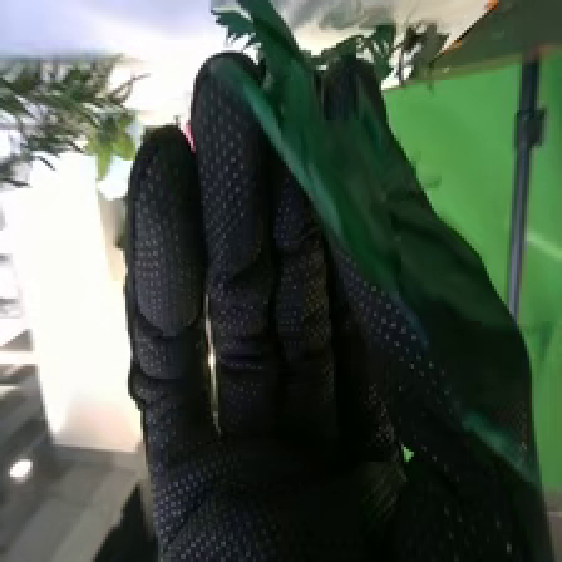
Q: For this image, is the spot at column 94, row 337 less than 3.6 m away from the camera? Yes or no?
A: Yes.
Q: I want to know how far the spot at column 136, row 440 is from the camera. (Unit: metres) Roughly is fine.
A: Around 3.0 m.
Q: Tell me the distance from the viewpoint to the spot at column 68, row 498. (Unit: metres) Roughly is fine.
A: Approximately 2.7 m.
